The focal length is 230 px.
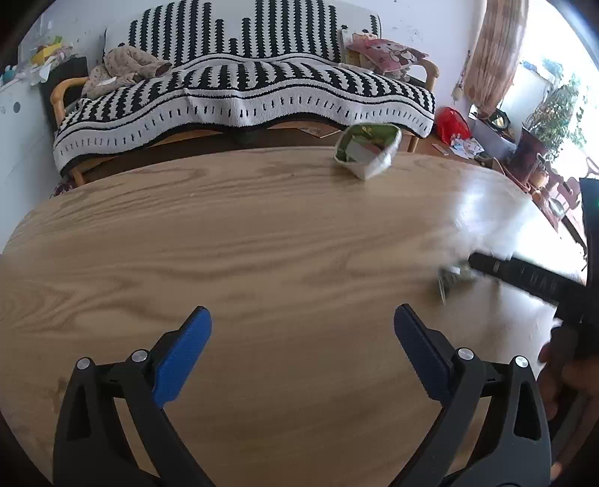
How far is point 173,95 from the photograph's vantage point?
53.3 centimetres

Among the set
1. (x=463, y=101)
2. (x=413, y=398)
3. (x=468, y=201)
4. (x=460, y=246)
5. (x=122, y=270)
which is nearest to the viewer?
(x=413, y=398)

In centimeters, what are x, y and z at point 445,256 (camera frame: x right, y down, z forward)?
(15.2, 1.4, 20.5)

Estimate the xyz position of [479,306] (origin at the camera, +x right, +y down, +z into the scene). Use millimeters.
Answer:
(176, 63, 169)

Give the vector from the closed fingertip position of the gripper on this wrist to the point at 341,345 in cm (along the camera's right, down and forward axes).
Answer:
(2.9, 3.5, 1.3)

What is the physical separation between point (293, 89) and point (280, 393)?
0.799 meters

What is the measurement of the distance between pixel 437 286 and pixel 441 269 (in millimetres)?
23

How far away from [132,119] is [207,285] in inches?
29.11

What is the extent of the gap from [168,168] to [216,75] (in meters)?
0.567

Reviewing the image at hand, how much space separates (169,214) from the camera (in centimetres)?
20.4

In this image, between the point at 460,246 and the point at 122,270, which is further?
the point at 460,246

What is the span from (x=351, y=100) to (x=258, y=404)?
34.51 inches

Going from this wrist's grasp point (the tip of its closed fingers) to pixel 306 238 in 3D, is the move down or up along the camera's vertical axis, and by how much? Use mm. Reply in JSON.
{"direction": "up", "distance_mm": 39}

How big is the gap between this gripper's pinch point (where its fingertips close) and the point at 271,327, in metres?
0.034

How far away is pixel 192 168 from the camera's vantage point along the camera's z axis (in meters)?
0.256

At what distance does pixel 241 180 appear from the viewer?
0.246 meters

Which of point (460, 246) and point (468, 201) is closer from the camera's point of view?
point (460, 246)

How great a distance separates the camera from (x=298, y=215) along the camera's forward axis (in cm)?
21.8

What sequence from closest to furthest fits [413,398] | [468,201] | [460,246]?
[413,398]
[460,246]
[468,201]

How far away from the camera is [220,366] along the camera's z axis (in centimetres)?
12.6

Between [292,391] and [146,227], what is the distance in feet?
0.637

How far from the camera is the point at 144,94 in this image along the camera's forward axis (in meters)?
0.505

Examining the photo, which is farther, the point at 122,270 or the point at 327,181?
the point at 327,181

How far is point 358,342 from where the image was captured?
0.146 meters

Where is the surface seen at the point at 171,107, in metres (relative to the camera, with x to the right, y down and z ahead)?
(-0.409, -0.430, 0.553)

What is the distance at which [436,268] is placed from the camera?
0.639 ft

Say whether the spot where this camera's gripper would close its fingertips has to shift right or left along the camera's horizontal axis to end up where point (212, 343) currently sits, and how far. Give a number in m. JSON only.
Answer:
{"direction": "left", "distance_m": 0.058}
